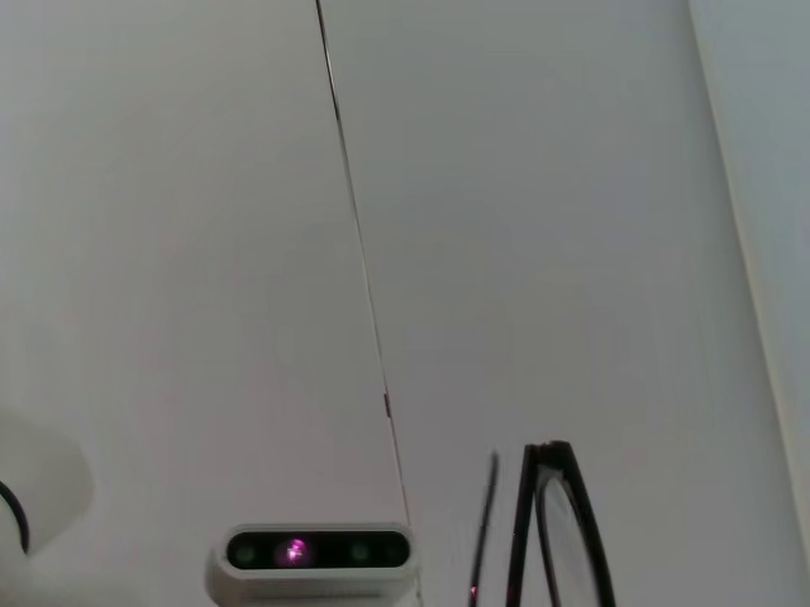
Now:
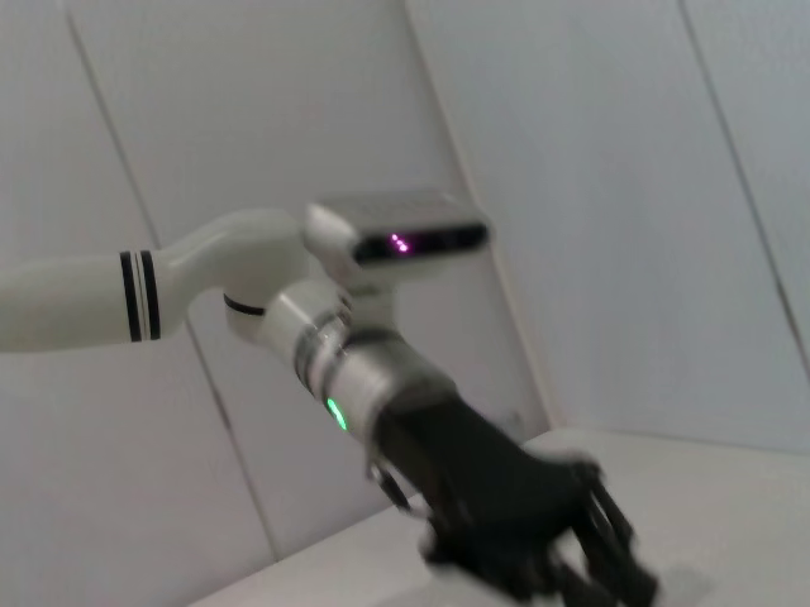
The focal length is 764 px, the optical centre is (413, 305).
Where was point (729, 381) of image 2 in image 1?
out of view
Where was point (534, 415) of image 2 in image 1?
out of view
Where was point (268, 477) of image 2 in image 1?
out of view
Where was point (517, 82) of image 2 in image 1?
out of view
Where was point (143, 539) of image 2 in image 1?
out of view
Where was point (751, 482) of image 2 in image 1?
out of view
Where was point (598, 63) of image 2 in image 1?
out of view
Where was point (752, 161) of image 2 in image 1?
out of view
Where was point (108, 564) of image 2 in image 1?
out of view
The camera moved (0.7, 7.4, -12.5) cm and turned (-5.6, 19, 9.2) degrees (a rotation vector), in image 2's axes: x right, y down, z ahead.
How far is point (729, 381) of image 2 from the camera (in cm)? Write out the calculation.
Match in image 1: out of view, so can't triangulate
Estimated depth ≈ 78.5 cm
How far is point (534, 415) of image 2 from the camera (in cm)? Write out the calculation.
Match in image 1: out of view, so can't triangulate
Estimated depth ≈ 104.2 cm
